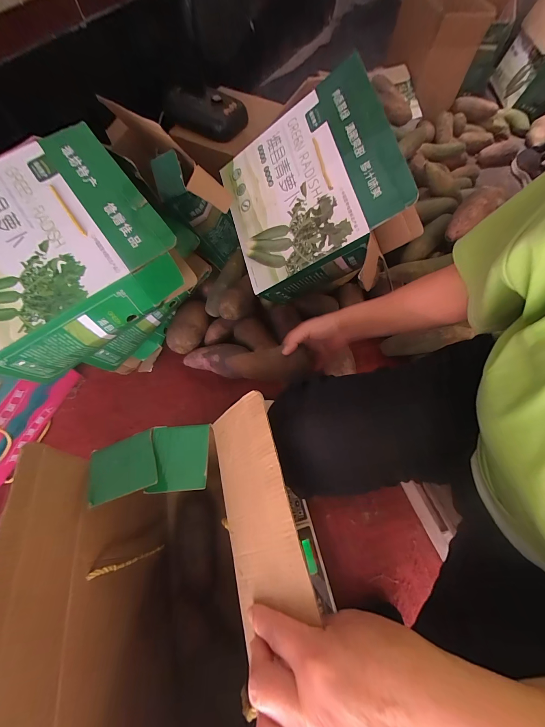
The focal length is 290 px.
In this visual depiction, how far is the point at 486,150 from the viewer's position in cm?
115.1

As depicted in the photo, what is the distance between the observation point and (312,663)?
0.545ft

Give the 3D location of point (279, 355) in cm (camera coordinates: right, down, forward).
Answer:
(1.1, -1.4, 49.8)

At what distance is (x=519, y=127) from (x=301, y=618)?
189.5 cm

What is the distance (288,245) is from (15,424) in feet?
2.296

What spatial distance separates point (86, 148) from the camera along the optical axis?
0.533m

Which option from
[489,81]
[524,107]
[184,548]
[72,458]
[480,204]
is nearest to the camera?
[72,458]

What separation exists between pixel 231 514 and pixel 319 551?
15.08 inches

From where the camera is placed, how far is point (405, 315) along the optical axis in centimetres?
43.6

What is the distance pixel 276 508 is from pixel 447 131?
1.503 m

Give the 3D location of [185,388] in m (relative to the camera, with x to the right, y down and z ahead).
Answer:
(-0.223, 0.064, 0.747)

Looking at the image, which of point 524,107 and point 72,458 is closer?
point 72,458

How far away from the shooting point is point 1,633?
19.4 centimetres

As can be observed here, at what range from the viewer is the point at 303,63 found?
5.415 ft

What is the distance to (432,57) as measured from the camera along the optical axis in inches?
39.60

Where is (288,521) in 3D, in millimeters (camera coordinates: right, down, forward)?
(12, 122, 225)

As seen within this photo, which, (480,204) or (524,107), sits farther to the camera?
(524,107)

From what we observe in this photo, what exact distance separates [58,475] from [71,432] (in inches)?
20.19

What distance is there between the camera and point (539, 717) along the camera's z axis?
16.3cm

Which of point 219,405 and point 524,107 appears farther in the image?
point 524,107

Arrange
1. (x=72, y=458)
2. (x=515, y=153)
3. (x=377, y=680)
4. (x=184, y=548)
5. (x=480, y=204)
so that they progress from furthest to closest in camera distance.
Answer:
(x=515, y=153) → (x=480, y=204) → (x=184, y=548) → (x=72, y=458) → (x=377, y=680)

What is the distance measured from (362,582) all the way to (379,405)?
0.438 meters

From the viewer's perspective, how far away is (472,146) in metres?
1.202
